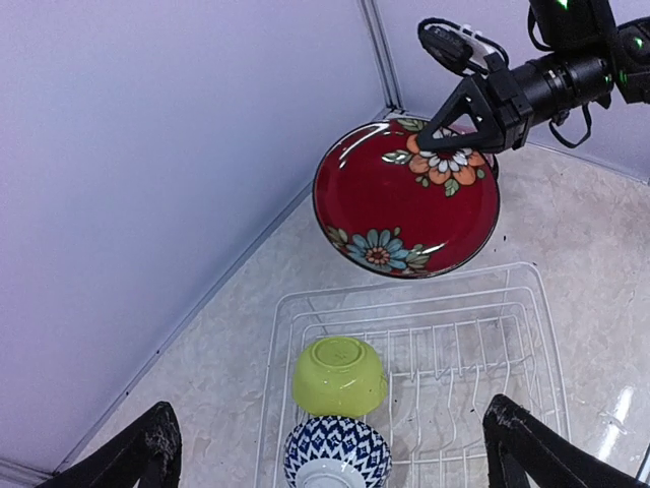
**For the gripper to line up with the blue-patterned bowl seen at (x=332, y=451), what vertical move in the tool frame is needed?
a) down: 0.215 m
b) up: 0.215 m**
a) down: 0.215 m

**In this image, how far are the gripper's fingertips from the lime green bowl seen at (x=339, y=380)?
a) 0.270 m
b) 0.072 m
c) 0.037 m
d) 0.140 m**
a) 0.270 m

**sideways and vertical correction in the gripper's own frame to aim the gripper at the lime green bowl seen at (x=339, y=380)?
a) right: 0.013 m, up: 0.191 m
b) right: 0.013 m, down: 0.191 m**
b) right: 0.013 m, down: 0.191 m

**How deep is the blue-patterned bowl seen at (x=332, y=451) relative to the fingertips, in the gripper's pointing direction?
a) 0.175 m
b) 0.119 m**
b) 0.119 m

